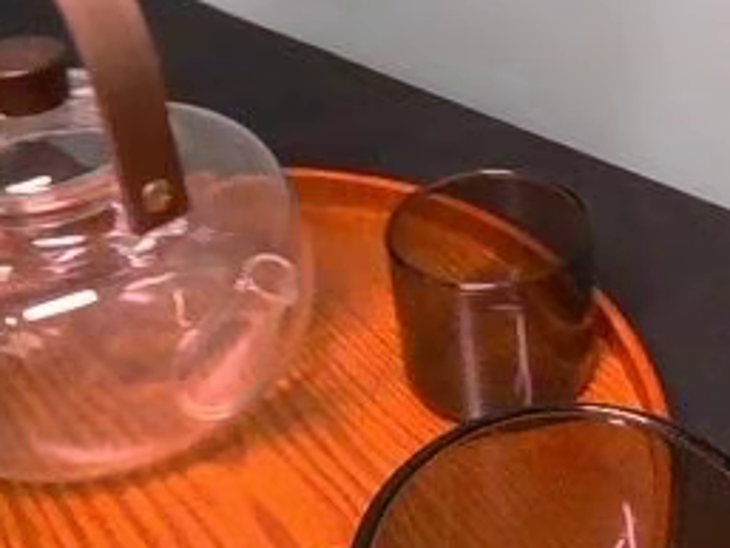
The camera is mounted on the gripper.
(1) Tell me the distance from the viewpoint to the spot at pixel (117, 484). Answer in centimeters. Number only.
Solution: 36.9
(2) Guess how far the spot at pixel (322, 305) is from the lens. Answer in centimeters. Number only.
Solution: 43.2
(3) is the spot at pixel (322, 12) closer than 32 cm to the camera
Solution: no
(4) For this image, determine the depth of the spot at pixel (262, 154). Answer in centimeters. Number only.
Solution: 38.9
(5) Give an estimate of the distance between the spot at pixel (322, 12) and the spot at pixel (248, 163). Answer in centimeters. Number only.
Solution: 28.4
